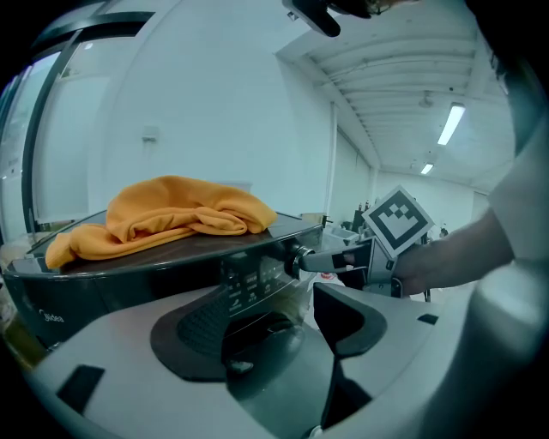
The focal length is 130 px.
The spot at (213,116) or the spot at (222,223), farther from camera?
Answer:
The spot at (213,116).
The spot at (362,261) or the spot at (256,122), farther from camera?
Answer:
The spot at (256,122).
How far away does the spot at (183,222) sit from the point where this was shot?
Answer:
14.7 centimeters.
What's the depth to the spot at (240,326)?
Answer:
16.3 centimeters.
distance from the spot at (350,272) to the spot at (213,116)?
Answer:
106.5 centimeters.
